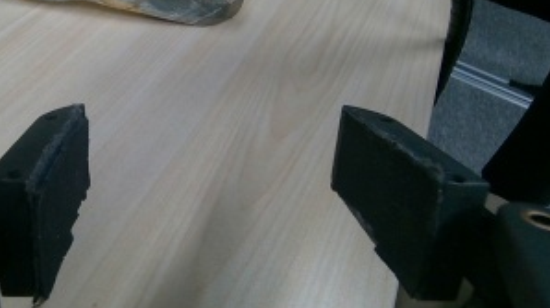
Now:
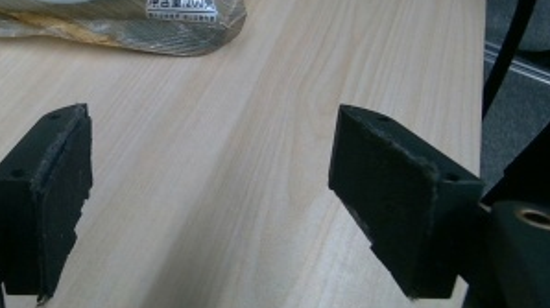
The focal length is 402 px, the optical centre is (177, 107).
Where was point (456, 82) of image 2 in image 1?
[418, 60]
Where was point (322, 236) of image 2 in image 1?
[293, 159]
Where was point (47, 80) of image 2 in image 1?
[82, 35]
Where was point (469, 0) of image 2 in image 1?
[438, 1]
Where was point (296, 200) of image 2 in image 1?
[275, 132]
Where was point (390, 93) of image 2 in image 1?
[361, 64]
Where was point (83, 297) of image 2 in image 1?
[104, 183]
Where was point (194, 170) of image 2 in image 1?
[195, 106]
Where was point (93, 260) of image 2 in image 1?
[112, 160]
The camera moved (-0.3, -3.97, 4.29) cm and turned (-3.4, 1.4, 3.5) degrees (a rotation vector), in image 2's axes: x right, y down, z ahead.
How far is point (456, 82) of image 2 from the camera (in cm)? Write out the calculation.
Same point in image 1: (418, 60)
Lens distortion: small
Corrected for the turn = (418, 60) rotated by (3.4, -1.4, -3.5) degrees = (403, 22)
Shift in y = 22 - 82 = -60 px
Pixels from centre = 22 - 107 = -85 px
Depth = (focal length × move down - pixels from centre × move ahead) / shift = (402 × (-3.97) - (-85) × 4.29) / (-60) = (-1595.94 - (-364.65)) / (-60) = -1231.29 / (-60) = 20.5 cm
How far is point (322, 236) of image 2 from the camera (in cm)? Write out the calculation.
Same point in image 1: (293, 159)
Lens distortion: small
Corrected for the turn = (293, 159) rotated by (3.4, -1.4, -3.5) degrees = (284, 128)
Shift in y = 128 - 236 = -108 px
Pixels from centre = 128 - 107 = 21 px
Depth = (focal length × move down - pixels from centre × move ahead) / shift = (402 × (-3.97) - 21 × 4.29) / (-108) = (-1595.94 - 90.09) / (-108) = -1686.03 / (-108) = 15.6 cm
